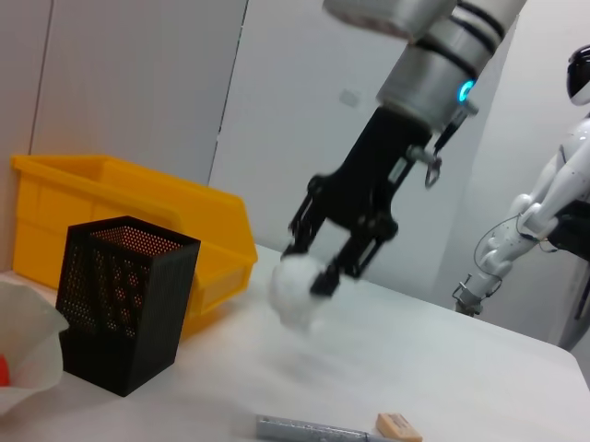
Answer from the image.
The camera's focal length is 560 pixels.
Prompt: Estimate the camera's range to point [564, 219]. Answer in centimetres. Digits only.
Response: 188.9

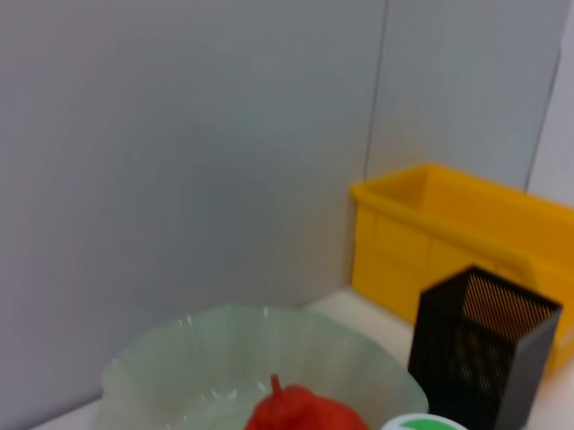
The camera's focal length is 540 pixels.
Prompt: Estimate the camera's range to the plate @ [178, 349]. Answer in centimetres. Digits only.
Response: 41.9

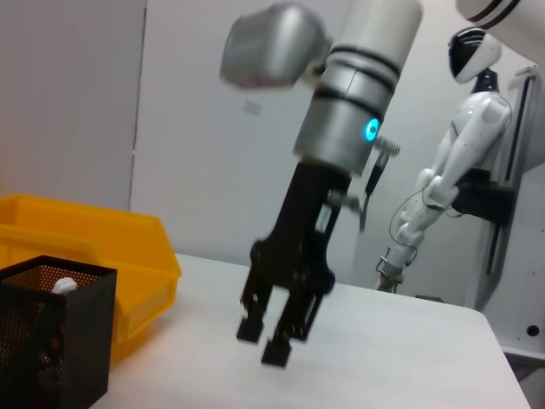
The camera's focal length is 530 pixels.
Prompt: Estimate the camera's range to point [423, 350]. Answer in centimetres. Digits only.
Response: 63.4

